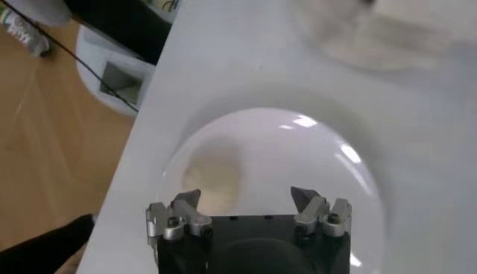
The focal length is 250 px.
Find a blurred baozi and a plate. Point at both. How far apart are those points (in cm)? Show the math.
Blurred baozi: at (212, 175), depth ≈ 36.2 cm
Plate: at (299, 164), depth ≈ 35.7 cm
Difference in the image plane ≈ 12.8 cm
Depth difference = 36.2 - 35.7 = 0.5 cm
Straight-line distance = √(difference in the image plane² + depth difference²) = √(12.8² + 0.5²) = 12.8 cm
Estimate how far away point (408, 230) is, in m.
0.345
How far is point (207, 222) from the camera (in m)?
0.157
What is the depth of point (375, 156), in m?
0.358
